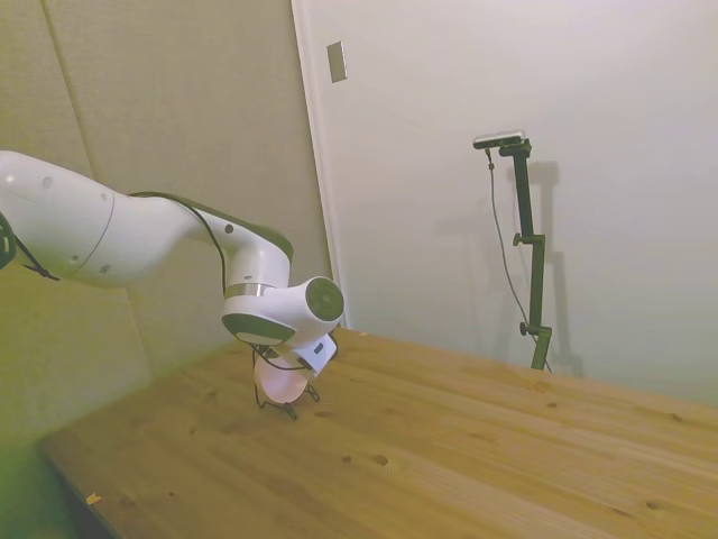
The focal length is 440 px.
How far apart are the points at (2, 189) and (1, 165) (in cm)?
2.4
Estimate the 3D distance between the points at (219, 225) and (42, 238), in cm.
22.8
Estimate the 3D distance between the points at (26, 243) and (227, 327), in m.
0.285
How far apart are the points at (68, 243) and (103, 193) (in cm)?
6.5
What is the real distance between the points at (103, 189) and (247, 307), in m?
0.240
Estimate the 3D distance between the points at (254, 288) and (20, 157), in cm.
31.1
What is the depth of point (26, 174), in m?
0.412
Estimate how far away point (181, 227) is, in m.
0.553
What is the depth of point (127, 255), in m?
0.478
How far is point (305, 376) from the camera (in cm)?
83.8
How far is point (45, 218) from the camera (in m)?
0.419
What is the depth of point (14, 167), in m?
0.407
